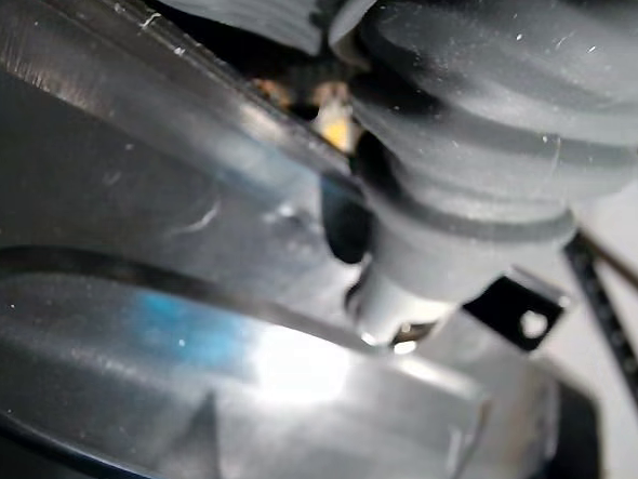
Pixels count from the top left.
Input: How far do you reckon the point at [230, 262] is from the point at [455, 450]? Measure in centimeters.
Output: 14.6cm
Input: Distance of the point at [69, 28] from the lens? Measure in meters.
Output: 0.076m
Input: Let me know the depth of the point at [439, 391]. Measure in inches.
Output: 5.6in
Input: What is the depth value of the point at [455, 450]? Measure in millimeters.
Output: 156mm
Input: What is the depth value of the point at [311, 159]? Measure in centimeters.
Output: 9.3cm
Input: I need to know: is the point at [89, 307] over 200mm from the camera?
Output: no
